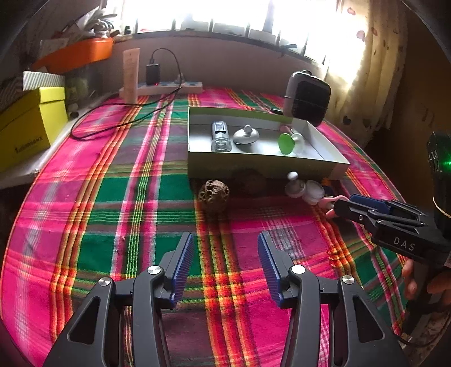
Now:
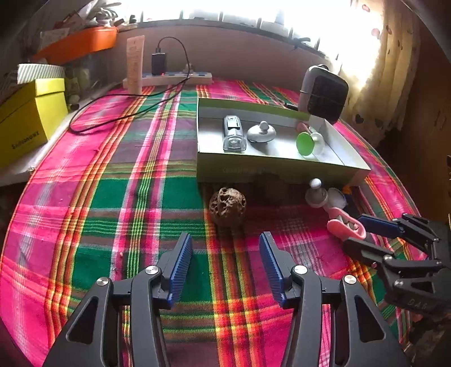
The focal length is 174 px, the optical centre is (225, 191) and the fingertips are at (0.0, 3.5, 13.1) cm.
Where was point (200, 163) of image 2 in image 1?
[190, 161]
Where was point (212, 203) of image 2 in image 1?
[200, 192]
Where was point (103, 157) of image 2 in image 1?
[105, 160]
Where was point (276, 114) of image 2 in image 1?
[261, 118]
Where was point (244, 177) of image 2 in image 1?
[230, 173]
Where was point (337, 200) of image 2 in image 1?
[315, 190]
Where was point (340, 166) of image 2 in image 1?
[318, 161]
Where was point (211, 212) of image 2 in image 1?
[199, 200]
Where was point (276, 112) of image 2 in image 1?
[260, 117]
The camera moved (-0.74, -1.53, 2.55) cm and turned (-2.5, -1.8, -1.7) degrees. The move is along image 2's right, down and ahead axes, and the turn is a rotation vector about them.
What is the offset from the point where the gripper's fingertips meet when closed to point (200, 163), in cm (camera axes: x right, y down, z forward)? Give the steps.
Same point in image 1: (190, 161)
Lens distortion: small
Without the rotation = (190, 161) rotated by (2.5, 1.8, 1.7) degrees = (196, 152)
Parallax in y = 152 - 163 = -11 px
Pixels from centre = 152 - 191 = -39 px
Depth = (focal length * move down - pixels from centre * move ahead) / parallax = (174 * (-1.53) - (-39) * 2.55) / (-11) = (-266.22 - (-99.45)) / (-11) = -166.77 / (-11) = 15.2 cm
Right of the camera ≈ -2.2 cm
Down from the camera ≈ -2.6 cm
From the fingertips = (right, down, depth) - fingertips = (-2.2, -2.6, 15.2) - (0.0, 3.5, 13.1) = (-2.2, -6.1, 2.1) cm
Between the fingers? no
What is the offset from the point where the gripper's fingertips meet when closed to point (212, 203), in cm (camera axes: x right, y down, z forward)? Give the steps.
Same point in image 1: (200, 192)
Lens distortion: small
Without the rotation = (200, 192) rotated by (2.5, 1.8, 1.7) degrees = (206, 184)
Parallax in y = 184 - 203 = -19 px
Pixels from centre = 184 - 191 = -7 px
Depth = (focal length * move down - pixels from centre * move ahead) / parallax = (174 * (-1.53) - (-7) * 2.55) / (-19) = (-266.22 - (-17.85)) / (-19) = -248.37 / (-19) = 13.1 cm
Right of the camera = (x - centre x) * depth / focal length = (212 - 225) * 13.1 / 174 = -1.0 cm
Down from the camera = (y - centre y) * depth / focal length = (203 - 191) * 13.1 / 174 = 0.9 cm
From the fingertips = (right, down, depth) - fingertips = (-1.0, 0.9, 13.1) - (0.0, 3.5, 13.1) = (-1.0, -2.6, 0.0) cm
Between the fingers? no
